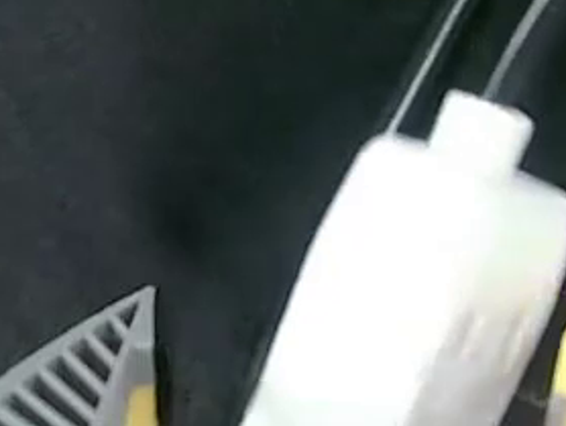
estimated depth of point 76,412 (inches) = 4.0
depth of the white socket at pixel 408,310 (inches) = 4.2
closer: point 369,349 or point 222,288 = point 369,349
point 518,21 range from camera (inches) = 4.9
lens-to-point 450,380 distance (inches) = 4.2
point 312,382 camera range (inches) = 4.3
